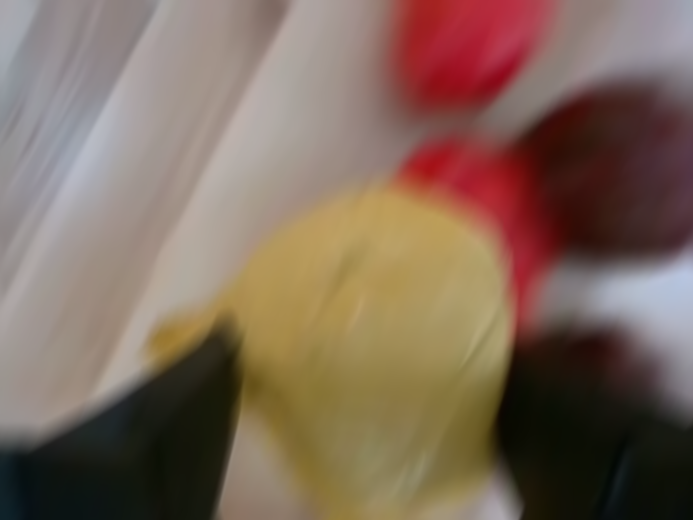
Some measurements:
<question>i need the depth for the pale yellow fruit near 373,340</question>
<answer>8.4 centimetres</answer>
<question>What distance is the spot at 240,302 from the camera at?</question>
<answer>9.8 centimetres</answer>
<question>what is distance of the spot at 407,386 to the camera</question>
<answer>8.5 centimetres</answer>
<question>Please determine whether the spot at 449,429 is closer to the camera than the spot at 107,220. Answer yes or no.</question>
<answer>yes</answer>
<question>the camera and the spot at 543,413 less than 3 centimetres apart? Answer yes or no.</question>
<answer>no</answer>
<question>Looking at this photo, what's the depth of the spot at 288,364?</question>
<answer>8.6 centimetres</answer>
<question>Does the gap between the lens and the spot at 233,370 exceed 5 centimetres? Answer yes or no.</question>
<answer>yes</answer>
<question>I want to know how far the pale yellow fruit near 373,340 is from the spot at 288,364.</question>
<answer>1.6 centimetres</answer>
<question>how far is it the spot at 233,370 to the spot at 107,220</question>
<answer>11.2 centimetres</answer>
